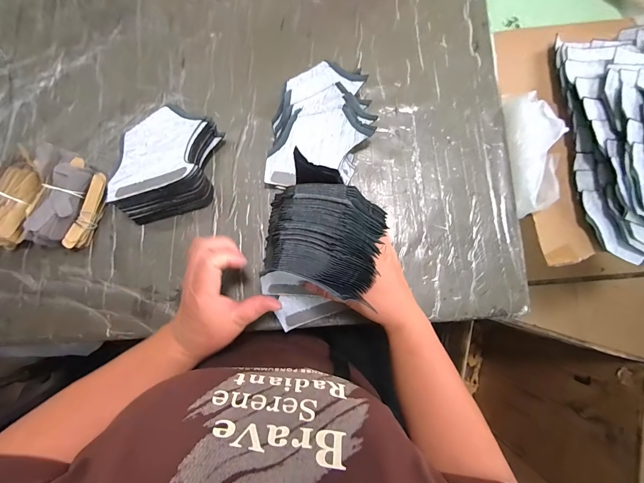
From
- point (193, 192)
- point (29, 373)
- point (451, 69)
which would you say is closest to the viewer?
point (193, 192)

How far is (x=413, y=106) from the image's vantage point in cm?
44.2

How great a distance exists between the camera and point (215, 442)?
9.03 inches

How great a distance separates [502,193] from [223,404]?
1.332ft

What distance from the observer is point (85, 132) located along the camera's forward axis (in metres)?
0.449

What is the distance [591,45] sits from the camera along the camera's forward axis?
0.473 m

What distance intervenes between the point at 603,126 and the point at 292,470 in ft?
1.835

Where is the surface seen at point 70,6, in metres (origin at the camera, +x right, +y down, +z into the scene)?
(-0.372, -0.349, 0.474)

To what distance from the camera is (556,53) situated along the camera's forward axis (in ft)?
1.555

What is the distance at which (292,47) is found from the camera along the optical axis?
460mm

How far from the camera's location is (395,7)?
18.05 inches

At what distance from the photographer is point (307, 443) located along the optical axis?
0.243 metres

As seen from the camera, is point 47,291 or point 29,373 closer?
point 47,291

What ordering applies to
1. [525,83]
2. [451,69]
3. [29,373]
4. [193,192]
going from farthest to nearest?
[29,373] → [525,83] → [451,69] → [193,192]

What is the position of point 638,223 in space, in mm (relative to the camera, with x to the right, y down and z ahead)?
(439, -26, 439)

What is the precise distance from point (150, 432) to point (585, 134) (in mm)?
628

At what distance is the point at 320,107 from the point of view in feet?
1.366

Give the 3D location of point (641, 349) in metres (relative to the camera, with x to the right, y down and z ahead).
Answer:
(1.183, 0.397, 1.170)

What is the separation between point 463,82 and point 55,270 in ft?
1.963

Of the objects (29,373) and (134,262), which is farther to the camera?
(29,373)

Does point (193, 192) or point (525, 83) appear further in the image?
point (525, 83)

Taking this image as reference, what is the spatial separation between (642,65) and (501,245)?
340 mm

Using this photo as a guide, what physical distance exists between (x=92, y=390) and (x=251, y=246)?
223 mm
